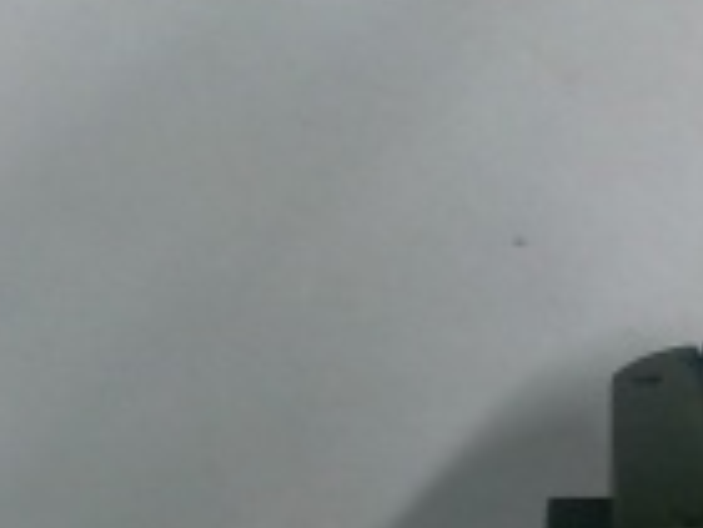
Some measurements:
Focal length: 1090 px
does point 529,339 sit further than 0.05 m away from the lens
yes
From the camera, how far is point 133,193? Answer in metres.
About 0.122 m.
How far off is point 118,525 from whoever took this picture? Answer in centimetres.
Looks like 10.9 cm.
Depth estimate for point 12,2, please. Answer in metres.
Somewhere near 0.131 m.
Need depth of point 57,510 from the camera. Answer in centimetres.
11.0 cm.
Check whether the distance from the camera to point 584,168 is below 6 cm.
no
